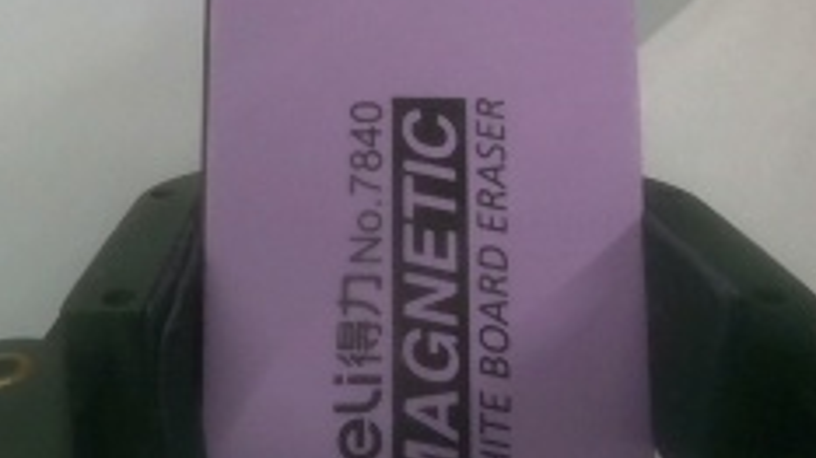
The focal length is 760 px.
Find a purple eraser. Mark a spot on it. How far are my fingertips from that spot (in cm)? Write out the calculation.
Where the fingertips would meet: at (401, 232), depth ≈ 11.4 cm
Purple eraser: at (425, 417), depth ≈ 8.2 cm
Ahead = object depth - fingertip depth = 8.2 - 11.4 = -3.2 cm
Right of the fingertips ≈ 0.0 cm
Down from the fingertips ≈ 1.8 cm
Distance = sqrt(ahead^2 + right^2 + down^2) = sqrt((-3.2)^2 + 0.0^2 + 1.8^2) = 3.7 cm
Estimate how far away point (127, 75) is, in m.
0.203
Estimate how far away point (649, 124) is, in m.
0.207
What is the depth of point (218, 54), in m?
0.086
